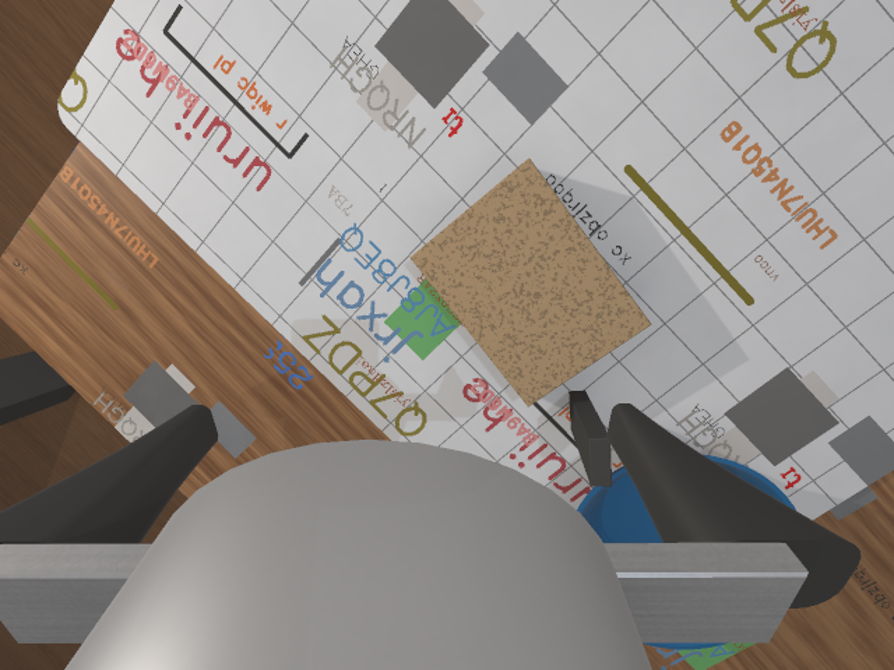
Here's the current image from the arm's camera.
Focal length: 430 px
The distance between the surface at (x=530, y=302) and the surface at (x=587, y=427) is 3.4 inches.
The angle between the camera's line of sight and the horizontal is 75°.
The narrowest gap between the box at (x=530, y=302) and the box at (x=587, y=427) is 0.7 inches.
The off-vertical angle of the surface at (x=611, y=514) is 90°.
